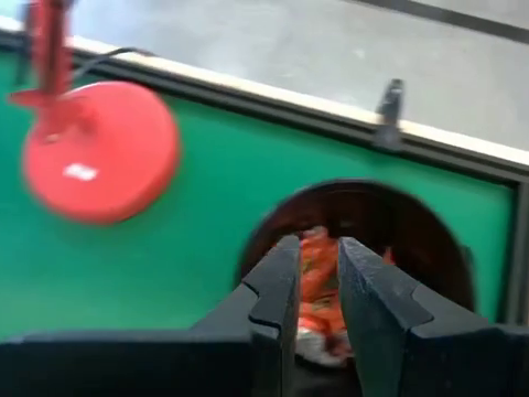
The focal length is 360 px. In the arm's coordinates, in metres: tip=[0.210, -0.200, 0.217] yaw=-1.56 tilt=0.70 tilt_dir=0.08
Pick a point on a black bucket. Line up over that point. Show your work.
Black bucket: at (425, 238)
Where the gripper would land: (320, 298)
Offset right in the picture ≈ 0.073 m
Offset up in the picture ≈ 0.036 m
Picture right, in the arm's axes = (cos(yaw), sin(yaw)) = (cos(-1.56), sin(-1.56)) = (0.011, -1.000)
Picture up, in the arm's axes = (-sin(yaw), cos(yaw)) = (1.000, 0.011)
Move = offset right × picture right + offset up × picture up = 0.073 × (0.011, -1.000) + 0.036 × (1.000, 0.011) = (0.037, -0.073) m
Target = tip + move = (0.210, -0.200) + (0.037, -0.073) = (0.247, -0.273) m
Length of the move = √(0.037² + (-0.073)²) = 0.082 m
Already lined up (within 0.02 m)? 0.082 ≥ 0.02, so no
